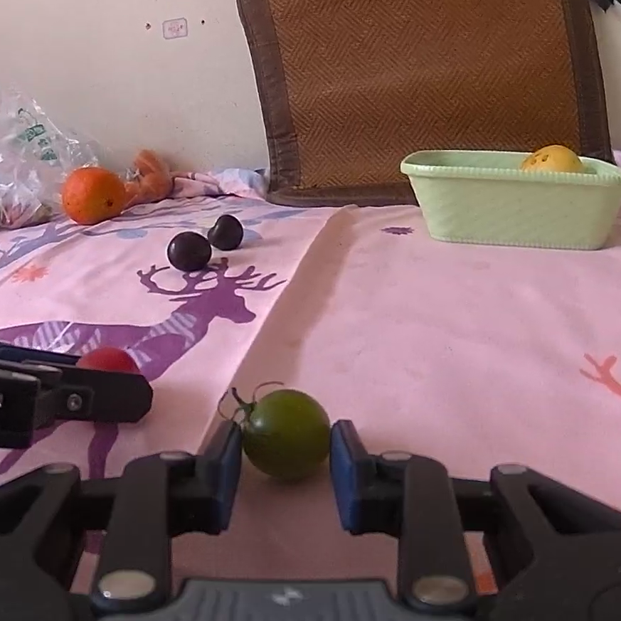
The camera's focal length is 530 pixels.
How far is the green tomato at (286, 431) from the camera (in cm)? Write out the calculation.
Actual size ≈ 2.6 cm
Endpoints: (286, 389), (286, 481)
Size in the image = 481 − 389 = 92 px
Depth = focal length × actual size / size in the image = 530 × 2.6 / 92 = 15.0 cm
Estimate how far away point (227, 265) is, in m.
0.349
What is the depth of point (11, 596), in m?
0.050
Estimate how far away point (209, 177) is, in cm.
62.9
